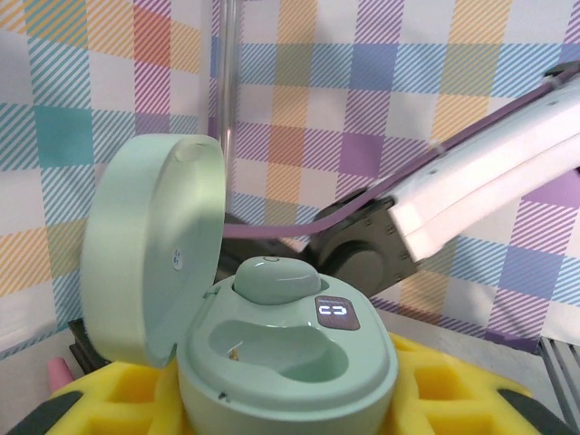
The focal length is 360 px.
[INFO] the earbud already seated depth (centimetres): 8.3
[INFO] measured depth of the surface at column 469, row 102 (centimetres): 65.5
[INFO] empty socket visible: Yes
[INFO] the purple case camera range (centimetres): Not in the image
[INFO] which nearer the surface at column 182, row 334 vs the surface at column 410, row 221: surface at column 182, row 334
